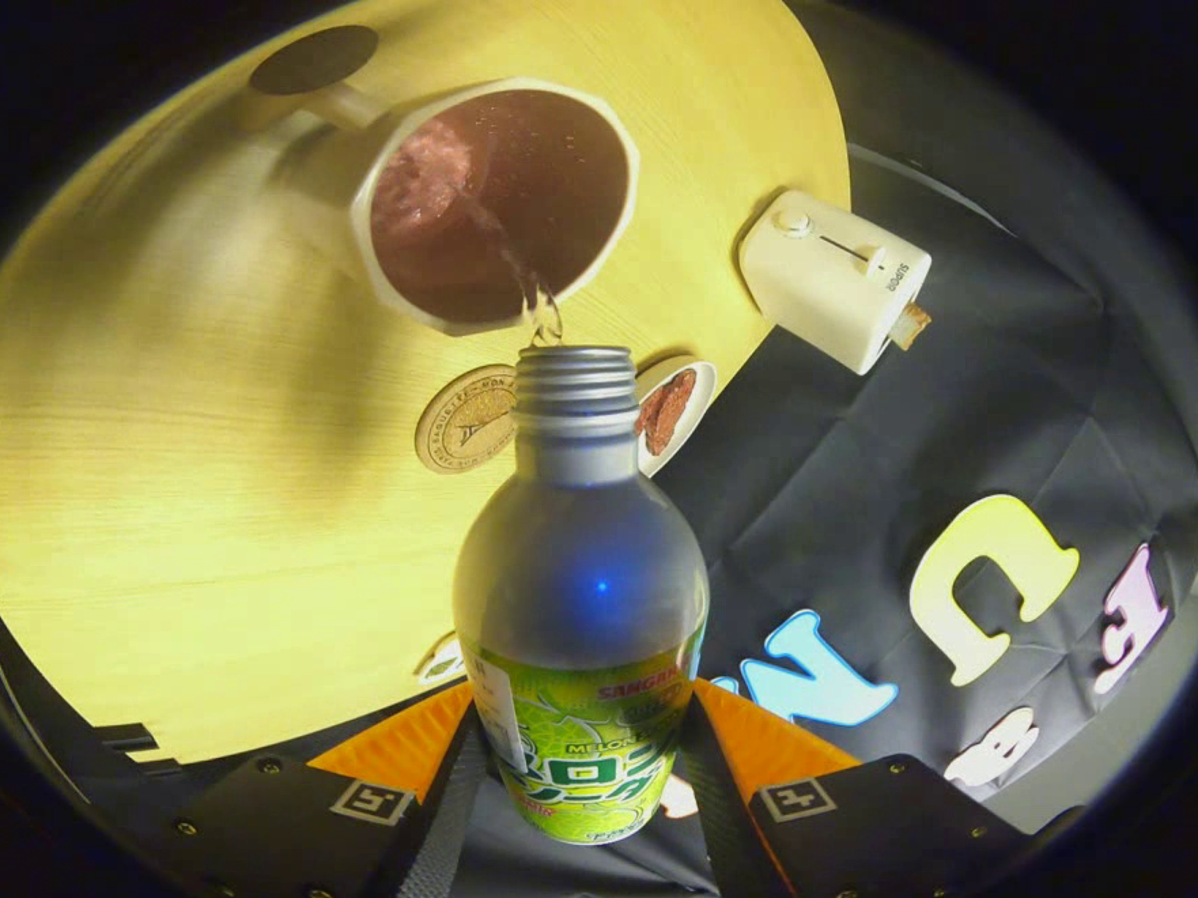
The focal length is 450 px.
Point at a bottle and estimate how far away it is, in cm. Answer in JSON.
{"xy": [582, 569], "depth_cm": 8.4}
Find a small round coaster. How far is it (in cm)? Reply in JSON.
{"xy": [461, 426], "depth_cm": 27.6}
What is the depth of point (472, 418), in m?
0.279
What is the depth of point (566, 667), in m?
0.085
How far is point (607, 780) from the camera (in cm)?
10.4
